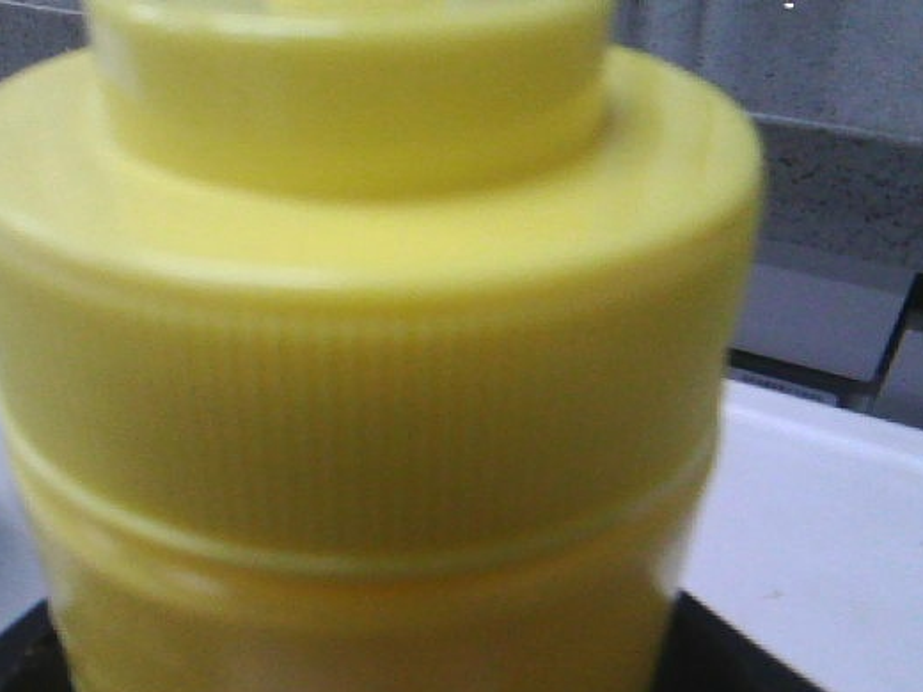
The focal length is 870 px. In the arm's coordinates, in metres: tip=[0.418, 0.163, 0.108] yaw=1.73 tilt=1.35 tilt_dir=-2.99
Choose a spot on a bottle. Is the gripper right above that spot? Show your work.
Bottle: at (359, 284)
Going straight down, the gripper lands at: (382, 645)
Gap right in the image ≈ -0.001 m
Gap up in the image ≈ -0.023 m (measured parallel to the ground, though from here the point appears above the landing spot)
Image right, in the arm's axes = (cos(yaw), sin(yaw)) = (cos(1.73), sin(1.73)) = (-0.159, 0.987)
Image up, in the arm's axes = (-sin(yaw), cos(yaw)) = (-0.987, -0.159)
Move = gap right × image right + gap up × image up = -0.001 × (-0.159, 0.987) + (-0.023) × (-0.987, -0.159) = (0.023, 0.003) m
New position = tip + move = (0.418, 0.163) + (0.023, 0.003) = (0.441, 0.166) m
Length of the move = √(0.023² + 0.003²) = 0.023 m
Lined up (within 0.02 m)? 0.023 ≥ 0.02, so no
